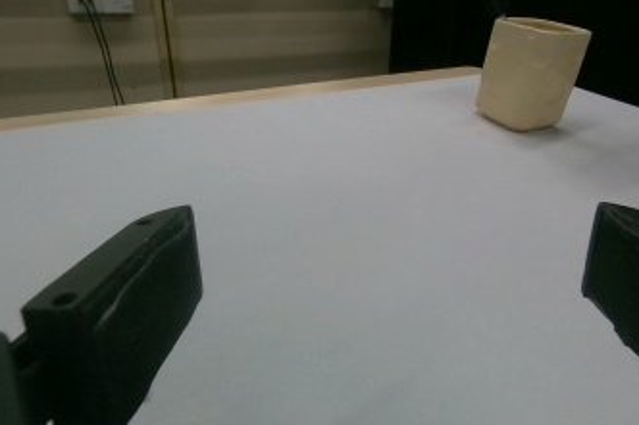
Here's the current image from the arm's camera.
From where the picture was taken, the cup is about forty-two centimetres away.
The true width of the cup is ten centimetres.
